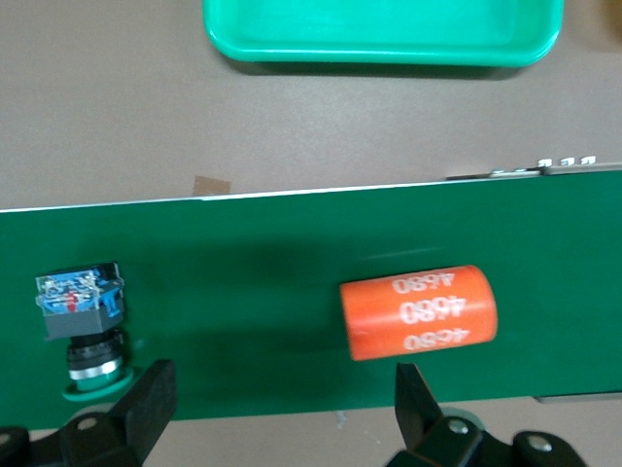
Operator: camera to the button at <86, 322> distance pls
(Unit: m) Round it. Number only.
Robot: 0.22
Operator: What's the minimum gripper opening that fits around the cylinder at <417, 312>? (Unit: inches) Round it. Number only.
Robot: 2
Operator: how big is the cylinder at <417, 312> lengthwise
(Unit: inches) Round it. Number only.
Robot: 3
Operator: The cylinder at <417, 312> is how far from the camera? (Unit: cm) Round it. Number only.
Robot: 21
